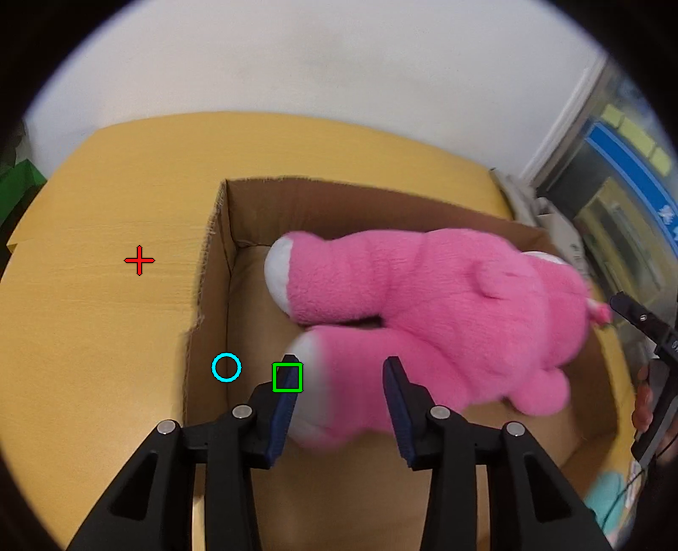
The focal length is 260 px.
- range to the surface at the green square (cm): 10.0
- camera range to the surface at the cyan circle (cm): 17.0
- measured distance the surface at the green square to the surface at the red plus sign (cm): 20.6
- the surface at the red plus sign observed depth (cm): 19.5
